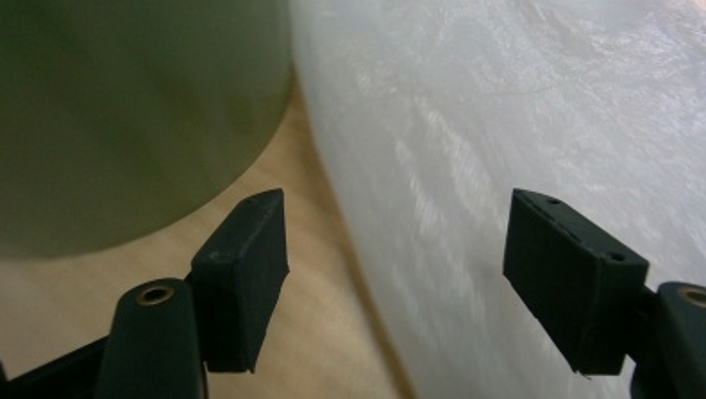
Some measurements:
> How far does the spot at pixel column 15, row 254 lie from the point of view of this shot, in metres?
Looks like 0.131 m.
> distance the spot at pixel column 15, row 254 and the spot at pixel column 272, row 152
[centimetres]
About 9.2 cm.
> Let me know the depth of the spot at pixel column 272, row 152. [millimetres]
Around 156 mm.
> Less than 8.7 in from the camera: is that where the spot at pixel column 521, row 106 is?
Yes.
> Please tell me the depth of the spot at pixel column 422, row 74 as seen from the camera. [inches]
Approximately 6.9 in.
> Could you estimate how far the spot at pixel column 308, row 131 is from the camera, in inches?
6.4 in or so.
